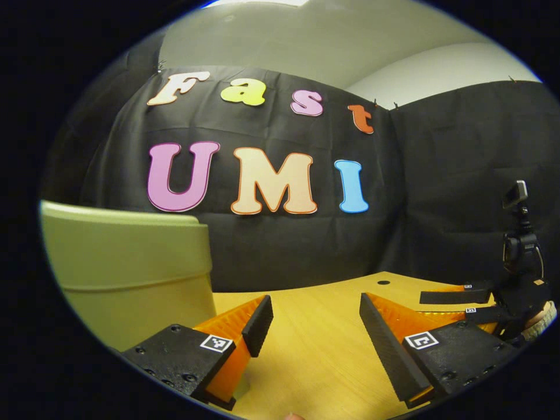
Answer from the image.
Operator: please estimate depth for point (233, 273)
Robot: 62cm
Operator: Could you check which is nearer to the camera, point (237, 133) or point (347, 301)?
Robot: point (347, 301)
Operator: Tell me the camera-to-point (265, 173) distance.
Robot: 69cm
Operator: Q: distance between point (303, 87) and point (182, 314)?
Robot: 115cm
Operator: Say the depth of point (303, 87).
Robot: 83cm
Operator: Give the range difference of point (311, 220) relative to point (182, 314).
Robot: 61cm
